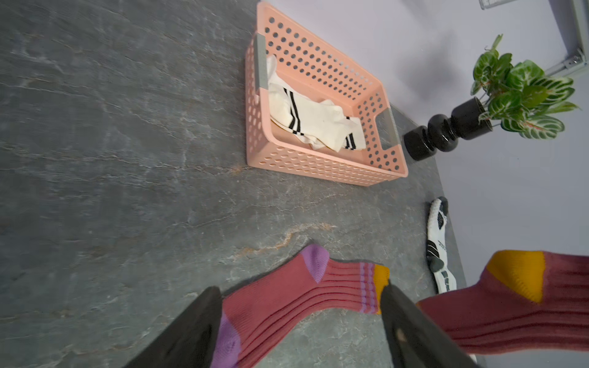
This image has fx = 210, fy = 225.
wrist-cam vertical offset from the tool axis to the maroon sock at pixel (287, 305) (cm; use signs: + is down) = +16
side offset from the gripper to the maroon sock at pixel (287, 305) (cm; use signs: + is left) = +1
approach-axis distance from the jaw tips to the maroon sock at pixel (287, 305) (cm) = 10
